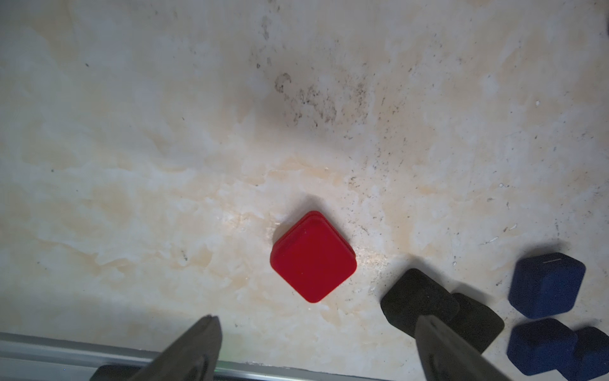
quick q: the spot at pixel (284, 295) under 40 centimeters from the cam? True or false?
true
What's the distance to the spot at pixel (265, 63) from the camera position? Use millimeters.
140 millimeters
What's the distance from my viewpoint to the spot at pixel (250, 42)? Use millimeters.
136 millimeters
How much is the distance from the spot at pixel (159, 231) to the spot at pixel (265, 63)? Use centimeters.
14 centimeters
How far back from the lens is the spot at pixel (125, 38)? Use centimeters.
13 centimeters
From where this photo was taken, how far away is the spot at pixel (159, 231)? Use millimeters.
167 millimeters
